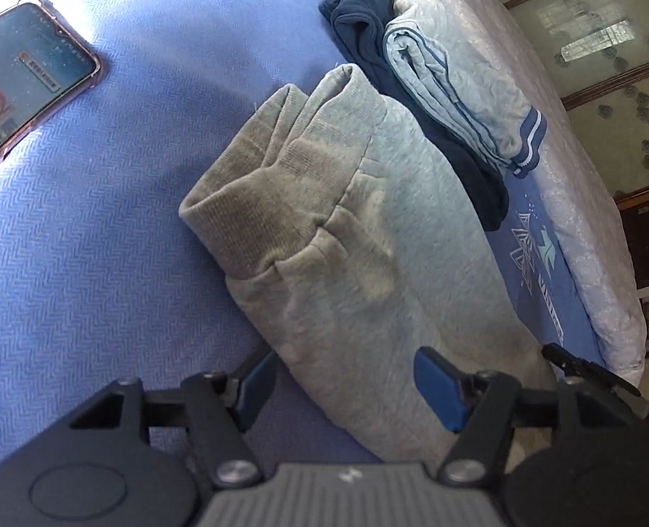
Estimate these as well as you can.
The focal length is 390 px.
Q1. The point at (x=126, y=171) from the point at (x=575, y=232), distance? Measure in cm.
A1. 94.1

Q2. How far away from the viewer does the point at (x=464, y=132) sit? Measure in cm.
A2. 39.7

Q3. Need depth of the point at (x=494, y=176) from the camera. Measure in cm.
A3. 41.7

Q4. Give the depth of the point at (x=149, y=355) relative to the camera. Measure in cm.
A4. 15.0

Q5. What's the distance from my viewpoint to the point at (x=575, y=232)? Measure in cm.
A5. 79.5

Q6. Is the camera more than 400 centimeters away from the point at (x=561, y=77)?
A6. No

